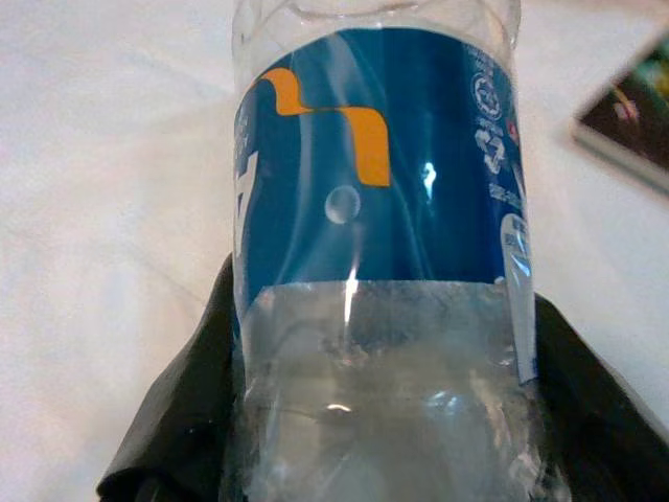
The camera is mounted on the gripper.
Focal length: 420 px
point x=577, y=437 camera depth: 64 mm
distance between point x=445, y=66 and point x=470, y=254: 32 mm
distance camera to point x=415, y=247: 63 mm
point x=470, y=254 distance from viewpoint: 65 mm
point x=283, y=416 depth estimate: 61 mm
closer one (point x=646, y=128, point x=121, y=112): point x=646, y=128
point x=445, y=66 z-depth: 71 mm
